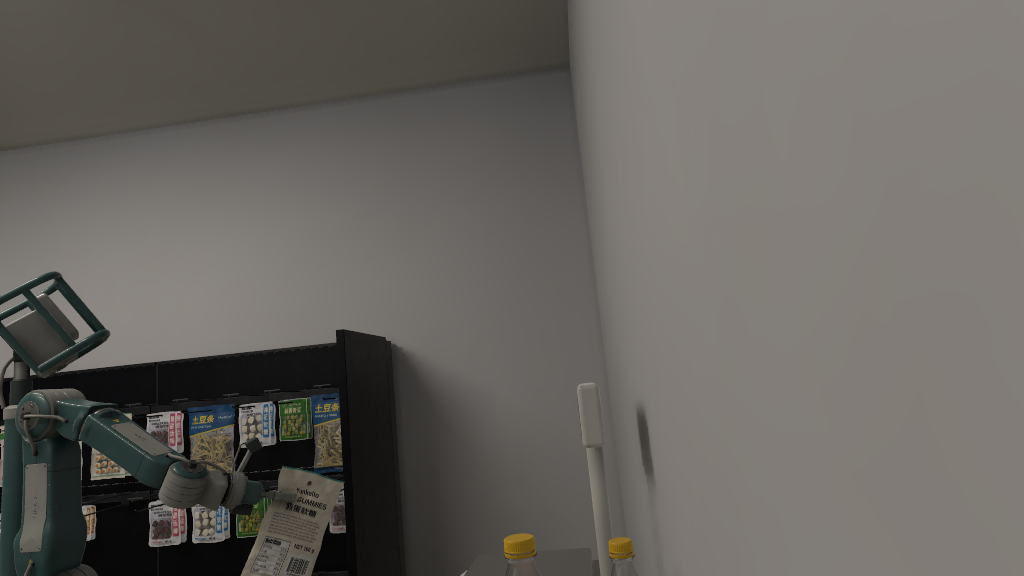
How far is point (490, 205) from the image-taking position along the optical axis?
238.8 cm

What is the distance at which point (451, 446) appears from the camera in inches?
89.28

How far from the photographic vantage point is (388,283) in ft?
7.843

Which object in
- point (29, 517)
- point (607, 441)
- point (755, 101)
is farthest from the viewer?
point (607, 441)

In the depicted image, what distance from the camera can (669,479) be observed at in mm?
754

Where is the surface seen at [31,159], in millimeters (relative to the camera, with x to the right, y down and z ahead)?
(-2165, -579, 2669)

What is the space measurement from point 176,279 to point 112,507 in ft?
2.972

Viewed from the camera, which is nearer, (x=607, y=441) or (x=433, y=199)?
(x=607, y=441)

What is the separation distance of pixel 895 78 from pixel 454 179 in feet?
7.596

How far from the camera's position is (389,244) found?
7.920 feet

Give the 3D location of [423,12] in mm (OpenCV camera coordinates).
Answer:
(-299, -930, 1999)

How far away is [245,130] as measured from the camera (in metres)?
2.565

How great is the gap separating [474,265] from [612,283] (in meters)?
1.049

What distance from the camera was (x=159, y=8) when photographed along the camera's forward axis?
1853 mm

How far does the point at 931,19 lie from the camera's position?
14.7 cm

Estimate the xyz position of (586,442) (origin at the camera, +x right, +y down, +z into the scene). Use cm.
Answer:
(11.9, 24.6, 94.2)

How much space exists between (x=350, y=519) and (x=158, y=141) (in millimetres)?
1901

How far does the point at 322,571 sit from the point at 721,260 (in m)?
2.229

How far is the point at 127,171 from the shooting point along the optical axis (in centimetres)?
260.3

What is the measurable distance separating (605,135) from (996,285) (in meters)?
1.028

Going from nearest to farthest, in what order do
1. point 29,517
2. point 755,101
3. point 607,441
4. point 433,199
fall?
point 755,101
point 29,517
point 607,441
point 433,199

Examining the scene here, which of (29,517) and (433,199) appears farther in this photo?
(433,199)

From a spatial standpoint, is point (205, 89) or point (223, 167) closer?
point (205, 89)
